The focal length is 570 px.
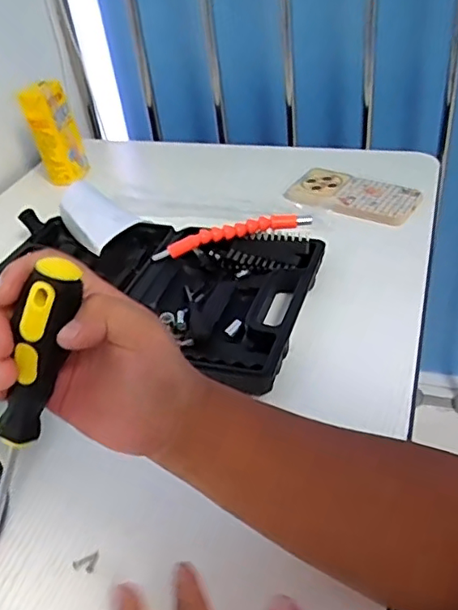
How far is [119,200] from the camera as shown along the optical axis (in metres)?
0.783

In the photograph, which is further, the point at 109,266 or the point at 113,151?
the point at 113,151

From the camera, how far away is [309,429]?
0.336 m

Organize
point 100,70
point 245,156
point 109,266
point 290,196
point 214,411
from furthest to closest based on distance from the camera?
point 100,70
point 245,156
point 290,196
point 109,266
point 214,411

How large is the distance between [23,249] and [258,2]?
534 millimetres

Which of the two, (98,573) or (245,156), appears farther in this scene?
(245,156)

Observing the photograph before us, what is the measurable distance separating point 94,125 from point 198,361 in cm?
76.1

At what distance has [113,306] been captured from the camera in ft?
0.915

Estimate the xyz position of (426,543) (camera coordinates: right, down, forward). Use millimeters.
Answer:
(108, 130, 304)

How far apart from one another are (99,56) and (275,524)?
40.39 inches

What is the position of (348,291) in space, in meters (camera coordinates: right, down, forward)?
(0.158, -0.018, 0.755)

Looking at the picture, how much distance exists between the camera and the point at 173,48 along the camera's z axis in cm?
98.3

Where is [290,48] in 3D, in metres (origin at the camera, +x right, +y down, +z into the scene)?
(0.100, -0.411, 0.930)

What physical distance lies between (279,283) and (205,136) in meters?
0.563

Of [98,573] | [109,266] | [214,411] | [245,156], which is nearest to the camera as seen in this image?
[214,411]

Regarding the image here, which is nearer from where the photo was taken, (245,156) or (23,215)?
(23,215)

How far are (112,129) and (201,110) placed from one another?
0.743 feet

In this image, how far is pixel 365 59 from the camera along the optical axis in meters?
0.950

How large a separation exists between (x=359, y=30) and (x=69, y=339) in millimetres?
818

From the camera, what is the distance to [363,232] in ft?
2.280

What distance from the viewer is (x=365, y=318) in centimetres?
77.9

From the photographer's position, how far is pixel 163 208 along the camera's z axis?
775 mm

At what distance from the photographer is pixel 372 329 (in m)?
0.788
